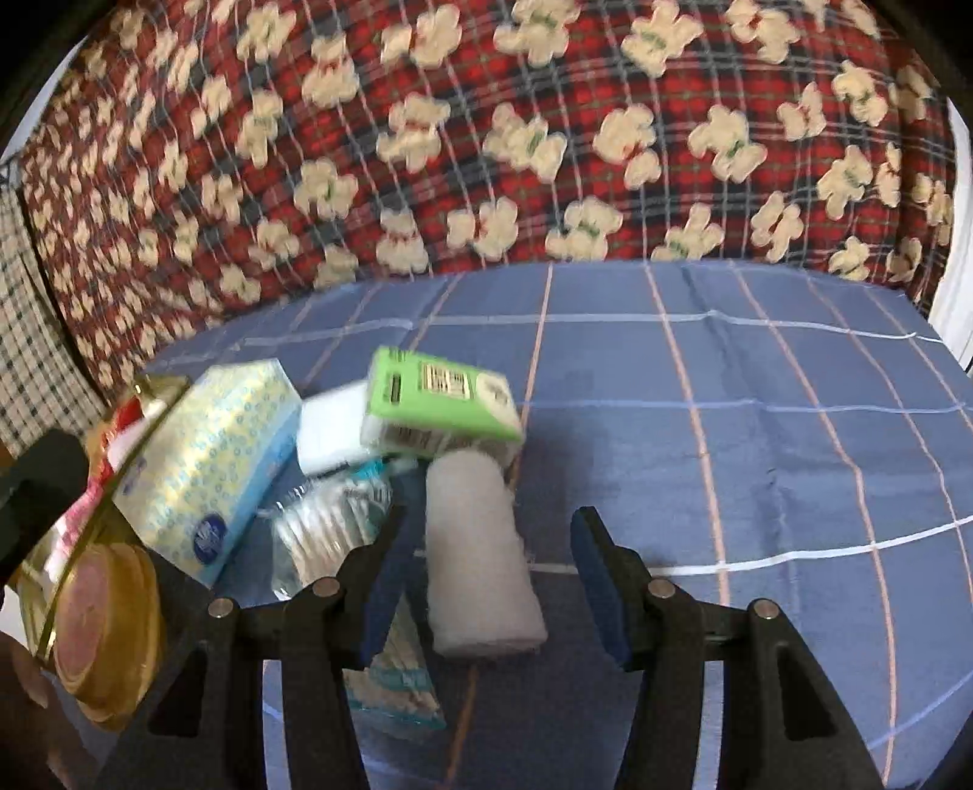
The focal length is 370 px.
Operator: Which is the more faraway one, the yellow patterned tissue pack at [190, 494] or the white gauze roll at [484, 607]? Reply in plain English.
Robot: My answer is the yellow patterned tissue pack.
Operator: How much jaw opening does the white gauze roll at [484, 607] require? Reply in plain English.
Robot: Roughly 3.4 centimeters.
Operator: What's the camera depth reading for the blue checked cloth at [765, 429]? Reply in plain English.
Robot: I'd estimate 15.5 centimeters.
